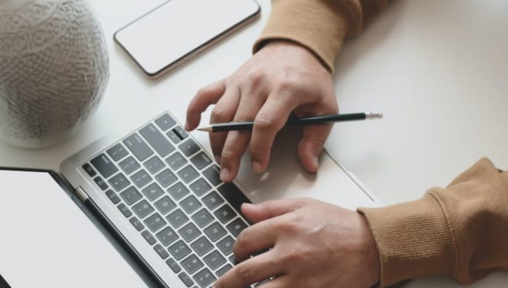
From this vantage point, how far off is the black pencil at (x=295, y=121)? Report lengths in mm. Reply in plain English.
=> 1051 mm, roughly.
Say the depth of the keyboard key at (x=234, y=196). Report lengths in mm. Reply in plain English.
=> Looks like 1025 mm.
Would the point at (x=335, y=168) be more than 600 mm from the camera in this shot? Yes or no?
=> Yes.
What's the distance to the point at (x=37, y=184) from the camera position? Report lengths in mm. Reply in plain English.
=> Maybe 991 mm.
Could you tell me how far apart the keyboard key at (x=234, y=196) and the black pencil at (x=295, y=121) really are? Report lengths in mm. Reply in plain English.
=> Straight line: 93 mm.
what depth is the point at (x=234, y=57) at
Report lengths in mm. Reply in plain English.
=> Approximately 1121 mm.
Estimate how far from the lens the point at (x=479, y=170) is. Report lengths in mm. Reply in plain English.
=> The point at (x=479, y=170) sits about 1014 mm away.
